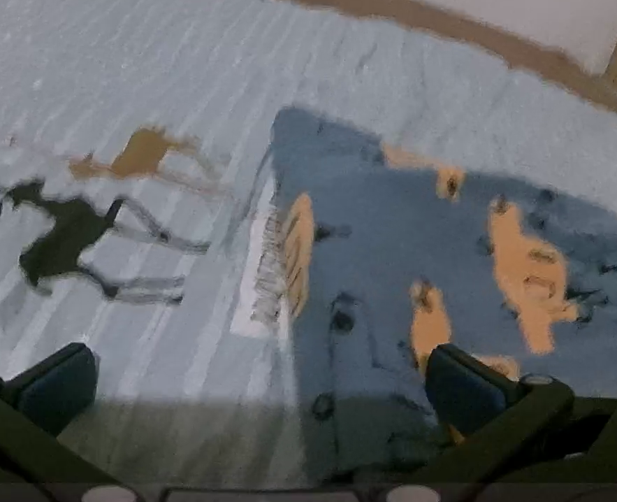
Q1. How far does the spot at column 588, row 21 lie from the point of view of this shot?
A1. approx. 128.4 cm

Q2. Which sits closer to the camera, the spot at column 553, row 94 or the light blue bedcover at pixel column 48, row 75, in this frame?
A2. the light blue bedcover at pixel column 48, row 75

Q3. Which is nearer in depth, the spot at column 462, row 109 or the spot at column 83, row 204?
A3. the spot at column 83, row 204

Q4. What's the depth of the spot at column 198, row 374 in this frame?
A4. approx. 15.8 cm

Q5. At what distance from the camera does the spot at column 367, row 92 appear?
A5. approx. 42.7 cm

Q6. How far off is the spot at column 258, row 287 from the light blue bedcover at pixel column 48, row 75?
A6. approx. 24.1 cm

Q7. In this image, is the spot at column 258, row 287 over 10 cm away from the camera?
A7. yes

